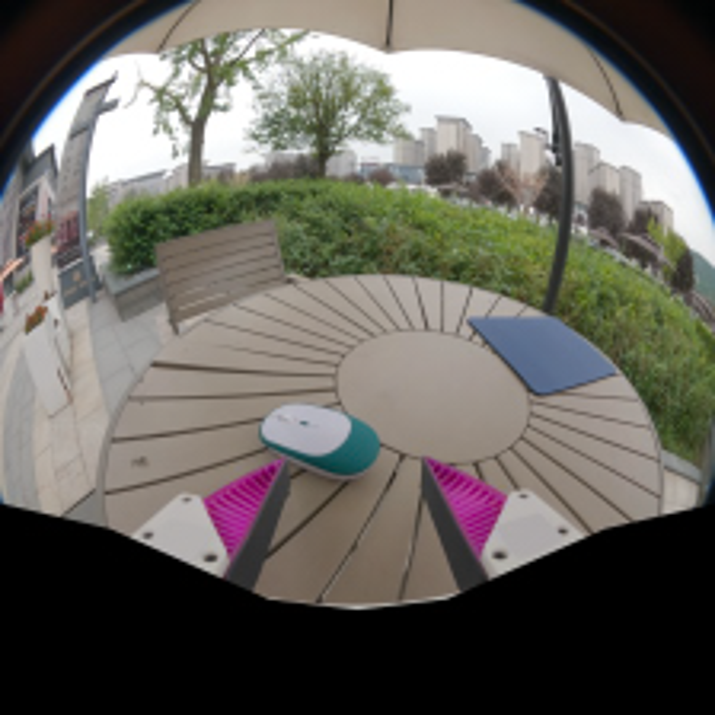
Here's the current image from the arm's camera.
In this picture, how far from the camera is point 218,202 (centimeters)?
Looking through the camera, point 218,202 is about 260.5 centimeters away.
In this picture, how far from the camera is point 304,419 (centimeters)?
Looking through the camera, point 304,419 is about 22.8 centimeters away.
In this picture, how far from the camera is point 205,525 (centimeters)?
Looking through the camera, point 205,525 is about 7.6 centimeters away.
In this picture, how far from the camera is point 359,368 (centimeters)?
Looking through the camera, point 359,368 is about 33.1 centimeters away.
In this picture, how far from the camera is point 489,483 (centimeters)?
Looking through the camera, point 489,483 is about 19.9 centimeters away.
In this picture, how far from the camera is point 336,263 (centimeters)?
Looking through the camera, point 336,263 is about 215.8 centimeters away.
